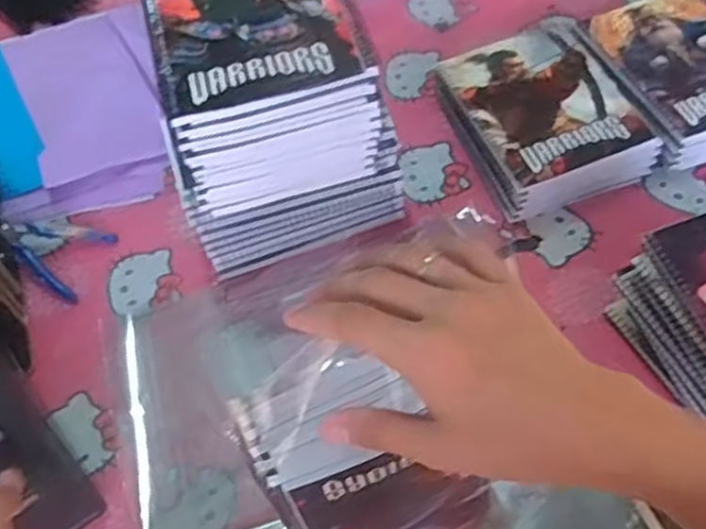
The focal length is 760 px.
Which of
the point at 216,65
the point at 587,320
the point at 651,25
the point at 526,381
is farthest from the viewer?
the point at 651,25

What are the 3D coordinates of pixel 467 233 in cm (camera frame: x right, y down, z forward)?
(11.4, -2.8, 75.4)

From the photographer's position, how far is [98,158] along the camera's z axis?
2.922 ft

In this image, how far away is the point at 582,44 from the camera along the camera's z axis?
33.15 inches

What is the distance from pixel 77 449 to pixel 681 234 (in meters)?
0.554

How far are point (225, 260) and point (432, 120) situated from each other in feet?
0.971

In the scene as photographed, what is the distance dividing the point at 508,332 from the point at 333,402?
0.153m

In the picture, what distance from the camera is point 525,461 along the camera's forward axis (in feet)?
1.015

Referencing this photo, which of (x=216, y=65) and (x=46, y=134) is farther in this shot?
(x=46, y=134)

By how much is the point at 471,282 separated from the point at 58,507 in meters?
0.457

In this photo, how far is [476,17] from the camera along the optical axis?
0.993m

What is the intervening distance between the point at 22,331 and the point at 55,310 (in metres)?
0.048

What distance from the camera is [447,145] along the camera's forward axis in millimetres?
854

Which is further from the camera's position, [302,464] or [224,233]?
[224,233]

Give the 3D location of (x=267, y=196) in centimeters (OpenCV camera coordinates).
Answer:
(-7.3, -5.7, 68.1)

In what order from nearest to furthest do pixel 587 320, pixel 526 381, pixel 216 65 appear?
pixel 526 381 → pixel 216 65 → pixel 587 320

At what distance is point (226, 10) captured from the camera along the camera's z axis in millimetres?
643

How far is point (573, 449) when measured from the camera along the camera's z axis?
0.308m

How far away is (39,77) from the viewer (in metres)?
0.964

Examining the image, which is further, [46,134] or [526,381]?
[46,134]

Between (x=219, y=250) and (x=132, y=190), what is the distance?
0.177m

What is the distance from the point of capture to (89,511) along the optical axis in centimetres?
63.9

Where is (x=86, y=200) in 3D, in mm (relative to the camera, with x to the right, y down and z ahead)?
(-292, -67, 863)
